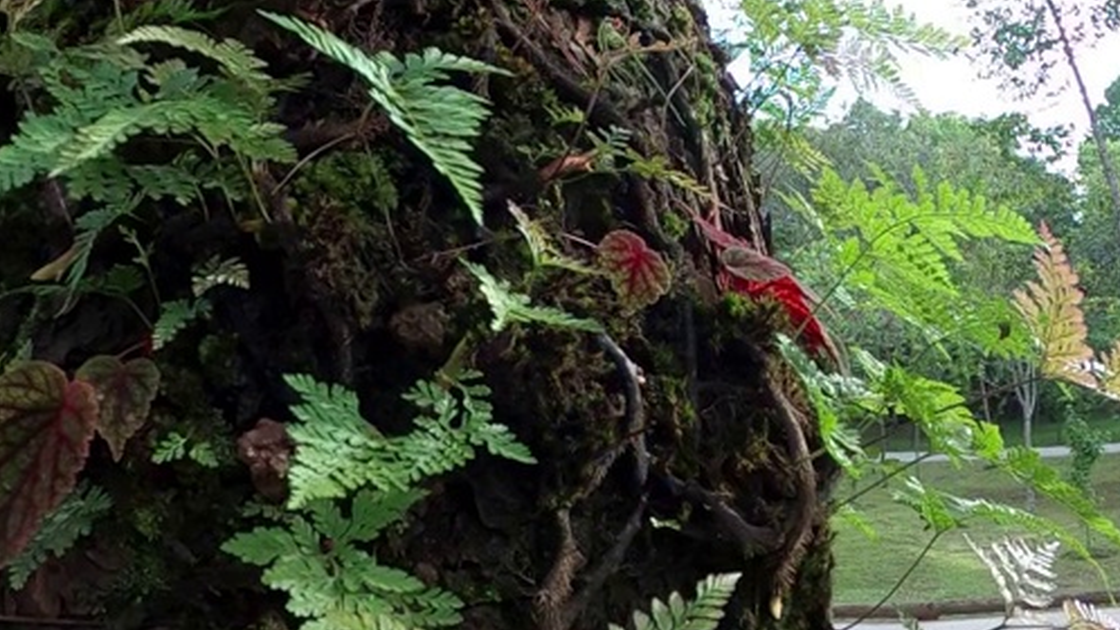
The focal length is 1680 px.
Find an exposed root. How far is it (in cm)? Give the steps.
Location: (801, 502)
Opposite edges: (777, 383), (781, 615)
Apparent size = sqrt((781 - 777)^2 + (615 - 383)^2) = 232 px
True size ≈ 15.8 cm
Depth = focal length * true size / apparent size = 1680 * 15.8 / 232 = 114.4 cm
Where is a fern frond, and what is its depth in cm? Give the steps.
Location: (417, 102)
Opposite edges: (264, 14), (482, 169)
Apparent size = sqrt((482 - 264)^2 + (169 - 14)^2) = 267 px
True size ≈ 15.9 cm
Depth = focal length * true size / apparent size = 1680 * 15.9 / 267 = 100.0 cm
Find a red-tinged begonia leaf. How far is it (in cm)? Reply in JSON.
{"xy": [16, 462], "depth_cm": 95.6}
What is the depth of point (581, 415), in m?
1.057
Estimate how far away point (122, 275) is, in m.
1.055
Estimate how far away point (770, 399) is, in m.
1.161
